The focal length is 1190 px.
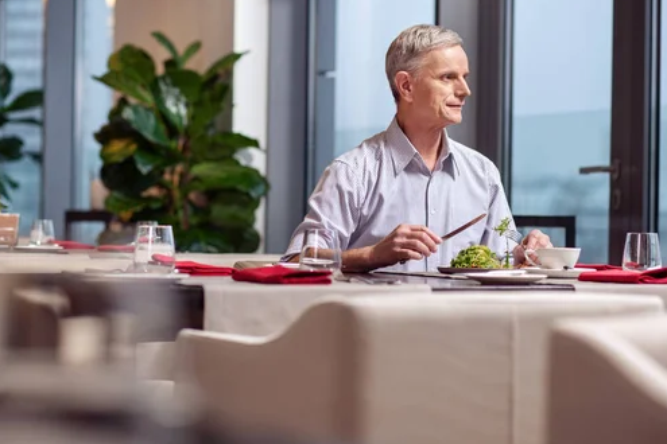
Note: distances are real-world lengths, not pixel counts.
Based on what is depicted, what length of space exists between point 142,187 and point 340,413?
5118 mm

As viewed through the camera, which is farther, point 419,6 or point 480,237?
point 419,6

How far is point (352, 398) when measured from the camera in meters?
1.80

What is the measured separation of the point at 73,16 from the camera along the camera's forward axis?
972 cm

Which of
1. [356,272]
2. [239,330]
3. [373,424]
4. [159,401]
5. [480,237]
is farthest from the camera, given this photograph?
[480,237]

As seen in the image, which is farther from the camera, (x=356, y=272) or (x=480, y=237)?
(x=480, y=237)

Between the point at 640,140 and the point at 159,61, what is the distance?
3810mm

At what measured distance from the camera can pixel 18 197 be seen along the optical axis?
1072 centimetres

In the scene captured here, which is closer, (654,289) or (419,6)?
(654,289)

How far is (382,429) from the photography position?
5.96ft

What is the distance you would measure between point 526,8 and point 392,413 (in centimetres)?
390

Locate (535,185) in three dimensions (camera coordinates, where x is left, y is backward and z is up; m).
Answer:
(-0.90, -5.31, 0.17)

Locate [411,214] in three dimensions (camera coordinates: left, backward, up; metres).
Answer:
(-0.23, -3.49, 0.02)

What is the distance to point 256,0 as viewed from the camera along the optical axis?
688 cm

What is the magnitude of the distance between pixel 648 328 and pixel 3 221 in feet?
10.4

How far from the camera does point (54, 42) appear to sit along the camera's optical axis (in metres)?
9.69

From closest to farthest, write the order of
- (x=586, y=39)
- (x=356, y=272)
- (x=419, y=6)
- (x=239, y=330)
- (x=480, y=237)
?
(x=239, y=330), (x=356, y=272), (x=480, y=237), (x=586, y=39), (x=419, y=6)

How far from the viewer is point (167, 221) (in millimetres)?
6638

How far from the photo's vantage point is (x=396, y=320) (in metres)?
1.82

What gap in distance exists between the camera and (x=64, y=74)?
9.70 metres

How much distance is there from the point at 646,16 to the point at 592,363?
3652mm

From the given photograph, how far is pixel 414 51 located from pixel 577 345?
7.96 ft

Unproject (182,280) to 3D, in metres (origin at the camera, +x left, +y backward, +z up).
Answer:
(0.30, -2.41, -0.12)
